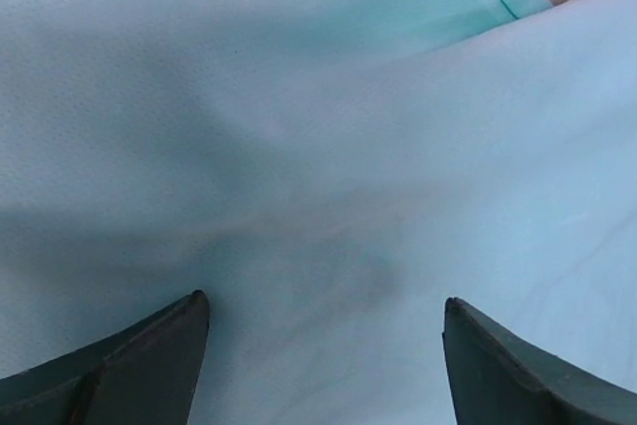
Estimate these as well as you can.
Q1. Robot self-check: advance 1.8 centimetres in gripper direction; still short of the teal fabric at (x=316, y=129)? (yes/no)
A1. Yes

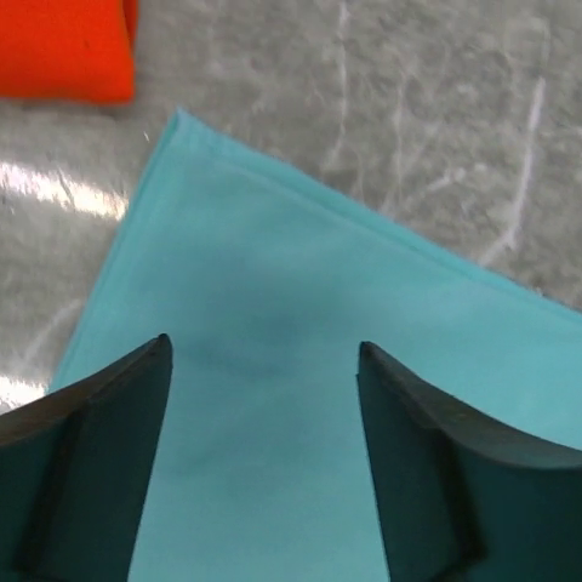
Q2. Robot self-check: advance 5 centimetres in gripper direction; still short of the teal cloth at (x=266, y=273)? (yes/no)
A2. Yes

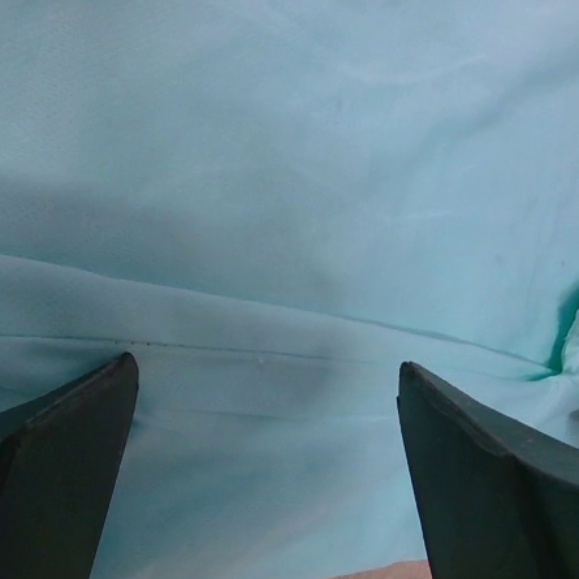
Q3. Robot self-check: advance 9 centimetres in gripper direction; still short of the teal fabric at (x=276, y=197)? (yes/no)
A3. No

